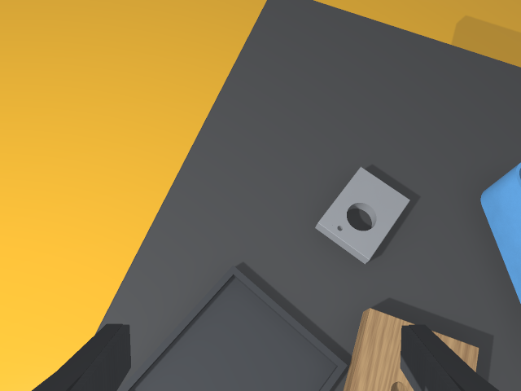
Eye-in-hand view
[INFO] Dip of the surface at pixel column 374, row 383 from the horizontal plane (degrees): 0
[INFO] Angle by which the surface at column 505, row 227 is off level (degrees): 90
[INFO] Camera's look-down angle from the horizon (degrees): 66
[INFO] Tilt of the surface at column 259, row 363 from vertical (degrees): 90
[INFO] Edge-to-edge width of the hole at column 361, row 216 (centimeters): 3.4
